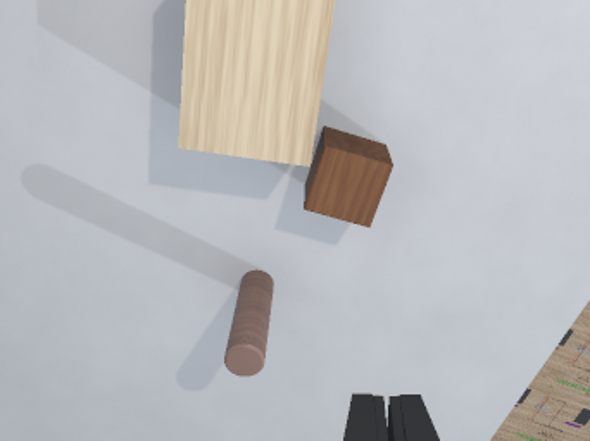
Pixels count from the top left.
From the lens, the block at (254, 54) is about 25.7 centimetres away.
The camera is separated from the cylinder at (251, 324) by 30.3 centimetres.
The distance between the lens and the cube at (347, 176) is 29.1 centimetres.
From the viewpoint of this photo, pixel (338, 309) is 36.3 centimetres away.
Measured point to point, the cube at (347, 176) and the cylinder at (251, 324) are 8.7 centimetres apart.
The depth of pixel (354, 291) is 35.8 centimetres.
